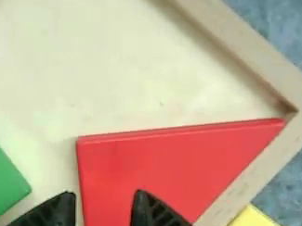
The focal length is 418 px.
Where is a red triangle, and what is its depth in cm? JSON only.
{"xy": [167, 167], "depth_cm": 13.9}
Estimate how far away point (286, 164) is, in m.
0.147
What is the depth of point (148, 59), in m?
0.141
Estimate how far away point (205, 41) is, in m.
0.138
